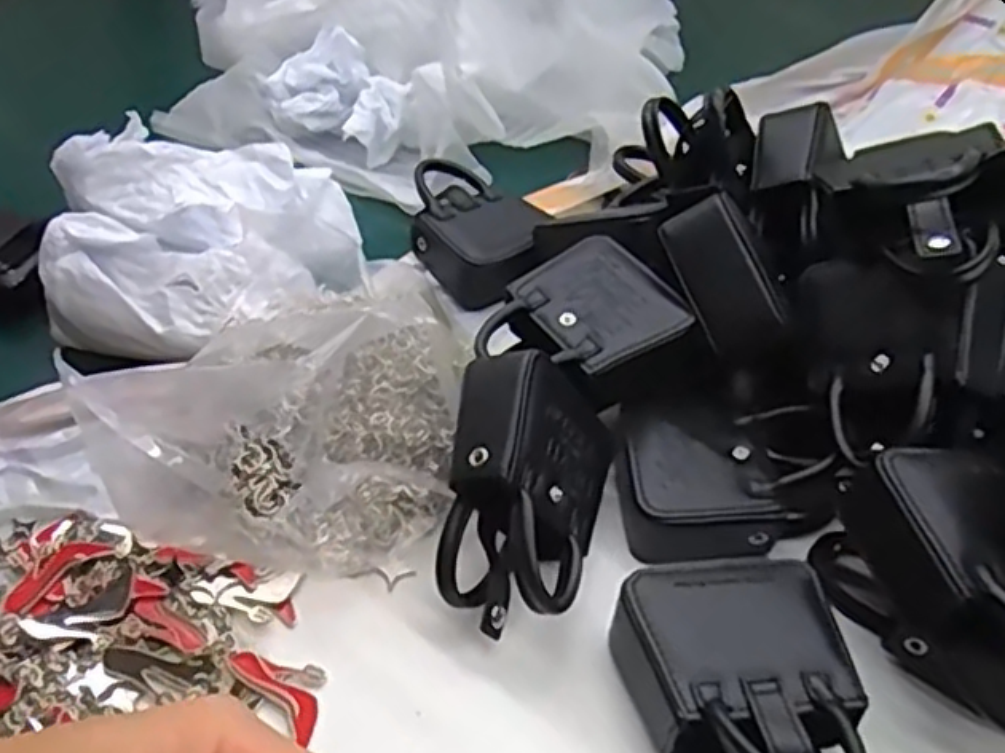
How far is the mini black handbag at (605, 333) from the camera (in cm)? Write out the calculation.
Opposite edges: (476, 357), (641, 261)
Actual span ≈ 9.0 cm
Span in pixels = sqrt((641 - 476)^2 + (357 - 261)^2) = 191 px
Focal length ≈ 890 px
Distance from the camera = focal length * actual span / span in pixels = 890 * 9.0 / 191 = 41.9 cm
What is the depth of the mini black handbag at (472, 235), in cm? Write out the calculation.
Opposite edges: (416, 189), (536, 253)
Actual span ≈ 8.2 cm
Span in pixels = sqrt((536 - 416)^2 + (253 - 189)^2) = 136 px
Distance from the camera = focal length * actual span / span in pixels = 890 * 8.2 / 136 = 53.7 cm
